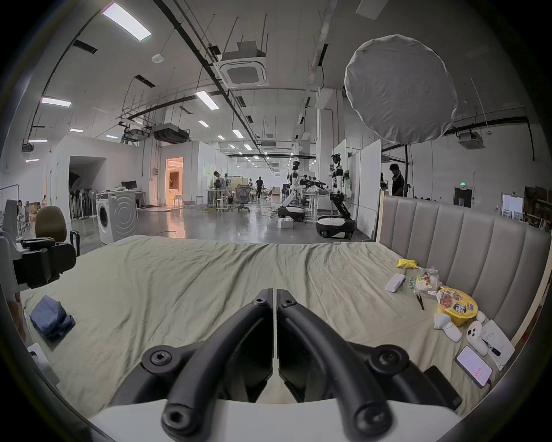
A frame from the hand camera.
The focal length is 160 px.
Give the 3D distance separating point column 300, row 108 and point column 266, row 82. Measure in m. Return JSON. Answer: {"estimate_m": 3.77}
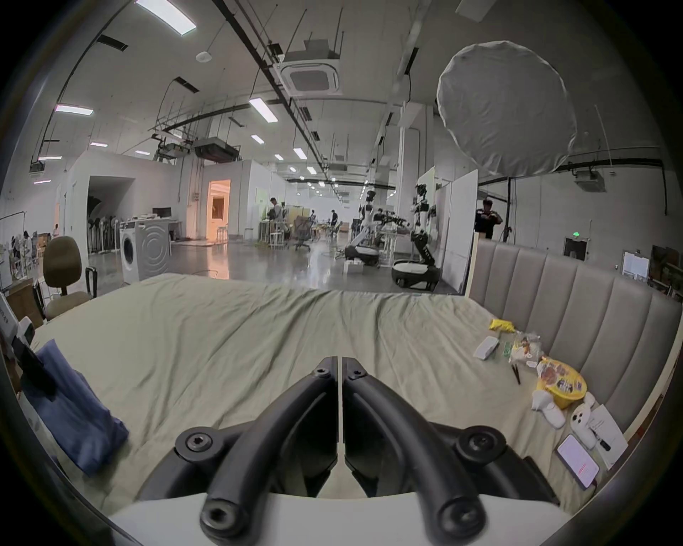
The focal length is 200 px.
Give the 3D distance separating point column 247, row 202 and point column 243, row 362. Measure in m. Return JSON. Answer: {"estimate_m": 7.11}
